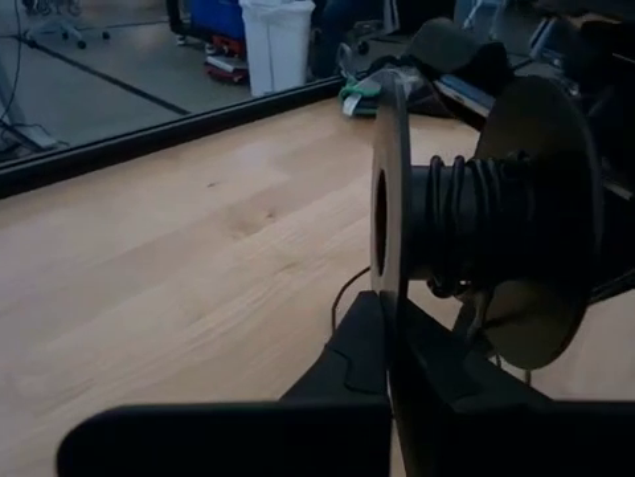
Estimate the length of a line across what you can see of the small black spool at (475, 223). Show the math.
Real span ~ 5.8 cm
Edge pixels: (372, 223), (601, 223)
Span in pixels = 601 - 372 = 229 px
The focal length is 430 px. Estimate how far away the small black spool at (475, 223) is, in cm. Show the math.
Depth = focal length * real span / span in pixels = 430 * 5.8 / 229 = 10.9 cm
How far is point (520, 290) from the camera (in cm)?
11.6
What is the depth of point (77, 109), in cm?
257.7
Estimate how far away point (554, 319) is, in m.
0.101
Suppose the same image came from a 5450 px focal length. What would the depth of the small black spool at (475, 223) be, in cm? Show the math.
Depth = focal length * real span / span in pixels = 5450 * 5.8 / 229 = 138.0 cm
